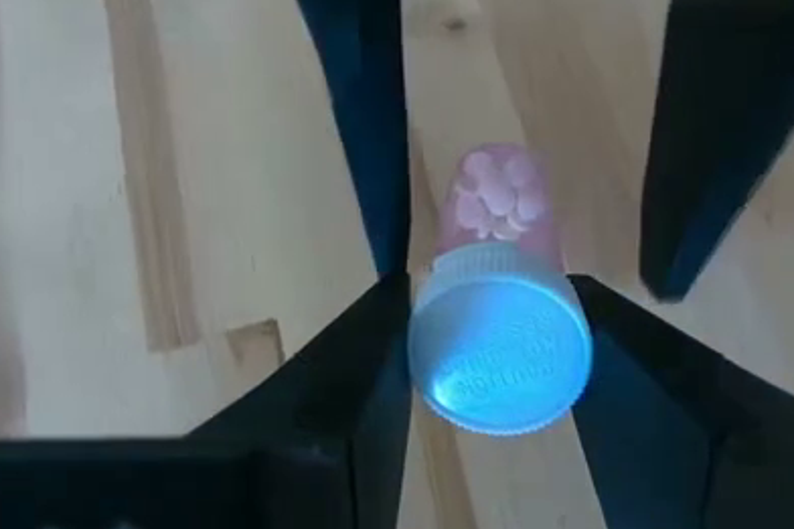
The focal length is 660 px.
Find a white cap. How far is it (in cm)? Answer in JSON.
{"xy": [501, 345], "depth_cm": 8.8}
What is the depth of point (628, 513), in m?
0.08
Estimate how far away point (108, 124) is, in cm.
22.7
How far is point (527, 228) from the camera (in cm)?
13.5
